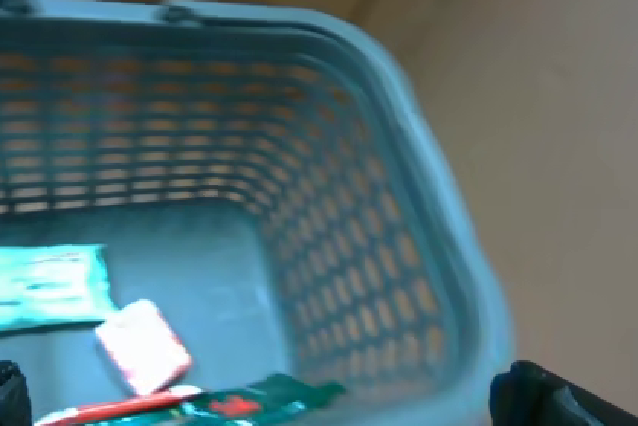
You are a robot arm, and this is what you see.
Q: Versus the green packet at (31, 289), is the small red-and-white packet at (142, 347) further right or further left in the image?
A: Right.
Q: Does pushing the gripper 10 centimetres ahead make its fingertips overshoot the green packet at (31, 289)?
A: No.
